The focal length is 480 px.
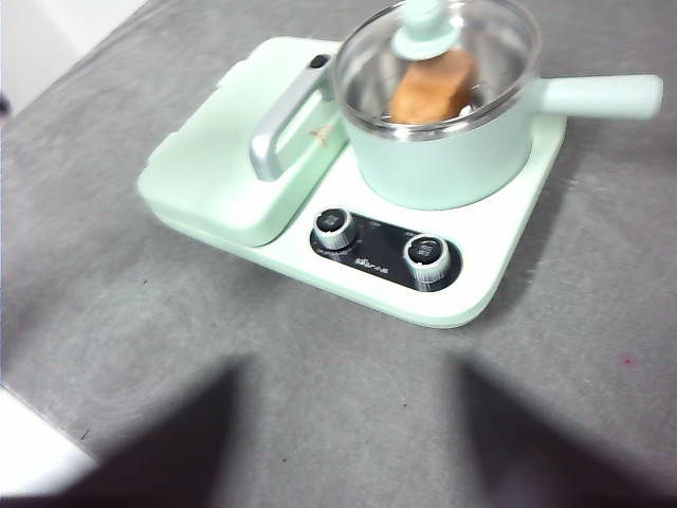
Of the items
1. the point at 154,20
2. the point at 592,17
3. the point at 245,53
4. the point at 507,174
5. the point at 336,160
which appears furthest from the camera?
the point at 154,20

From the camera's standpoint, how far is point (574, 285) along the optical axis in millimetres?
387

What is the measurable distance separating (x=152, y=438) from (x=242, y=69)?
1.700 ft

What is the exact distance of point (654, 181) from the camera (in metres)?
0.42

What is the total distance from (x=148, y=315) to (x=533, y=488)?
0.47m

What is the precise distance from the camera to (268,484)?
359mm

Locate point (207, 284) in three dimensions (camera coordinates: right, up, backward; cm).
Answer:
(-14.2, -3.2, -48.6)

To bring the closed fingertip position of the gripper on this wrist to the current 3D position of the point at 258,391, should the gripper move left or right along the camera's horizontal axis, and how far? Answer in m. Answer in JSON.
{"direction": "left", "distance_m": 0.076}

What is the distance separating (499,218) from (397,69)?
146mm

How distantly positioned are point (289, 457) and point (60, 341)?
28.8 cm

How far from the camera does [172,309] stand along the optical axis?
47.8 centimetres

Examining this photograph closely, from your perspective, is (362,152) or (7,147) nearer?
(362,152)

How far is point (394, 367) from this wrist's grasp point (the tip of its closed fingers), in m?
0.27

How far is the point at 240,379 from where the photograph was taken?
11.2 centimetres

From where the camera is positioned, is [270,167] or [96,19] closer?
[270,167]

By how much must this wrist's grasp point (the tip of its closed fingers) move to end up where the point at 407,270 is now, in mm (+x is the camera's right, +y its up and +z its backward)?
(46, 16, -243)

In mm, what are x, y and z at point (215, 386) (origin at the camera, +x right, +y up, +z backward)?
(-28, -28, -101)

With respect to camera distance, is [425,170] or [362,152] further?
[362,152]

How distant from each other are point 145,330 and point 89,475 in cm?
43.4

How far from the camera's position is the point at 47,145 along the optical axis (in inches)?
28.27

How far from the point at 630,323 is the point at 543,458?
33.9 centimetres

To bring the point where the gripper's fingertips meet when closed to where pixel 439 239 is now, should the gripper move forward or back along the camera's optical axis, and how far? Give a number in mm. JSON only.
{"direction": "forward", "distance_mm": 233}

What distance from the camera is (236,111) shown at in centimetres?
49.0

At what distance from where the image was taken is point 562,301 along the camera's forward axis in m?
0.38

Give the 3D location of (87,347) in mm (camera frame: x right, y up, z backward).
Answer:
(-260, -95, -479)

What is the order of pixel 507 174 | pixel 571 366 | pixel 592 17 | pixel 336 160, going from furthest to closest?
pixel 592 17 → pixel 336 160 → pixel 507 174 → pixel 571 366

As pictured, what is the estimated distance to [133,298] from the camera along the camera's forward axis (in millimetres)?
500
